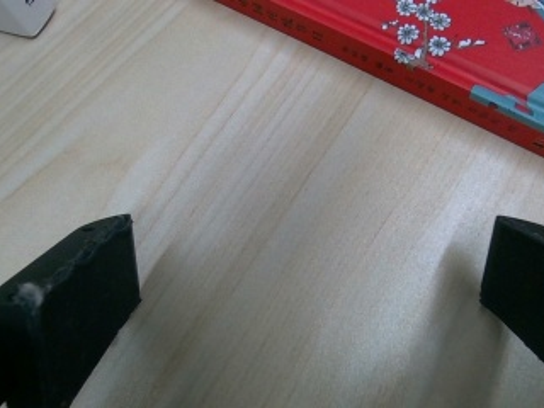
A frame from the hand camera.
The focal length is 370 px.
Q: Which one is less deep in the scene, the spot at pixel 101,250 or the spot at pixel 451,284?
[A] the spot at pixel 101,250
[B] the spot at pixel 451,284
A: A
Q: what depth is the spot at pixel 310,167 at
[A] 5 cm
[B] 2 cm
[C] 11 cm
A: C
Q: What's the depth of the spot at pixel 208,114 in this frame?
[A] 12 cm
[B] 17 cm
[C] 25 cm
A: A
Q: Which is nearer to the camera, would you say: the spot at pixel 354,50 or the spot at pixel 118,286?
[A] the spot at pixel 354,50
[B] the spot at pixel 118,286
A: B
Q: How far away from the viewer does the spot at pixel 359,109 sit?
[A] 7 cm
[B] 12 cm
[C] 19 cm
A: B
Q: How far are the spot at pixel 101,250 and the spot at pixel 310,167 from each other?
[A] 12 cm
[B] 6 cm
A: B
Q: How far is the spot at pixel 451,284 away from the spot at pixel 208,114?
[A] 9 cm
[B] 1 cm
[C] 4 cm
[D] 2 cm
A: A
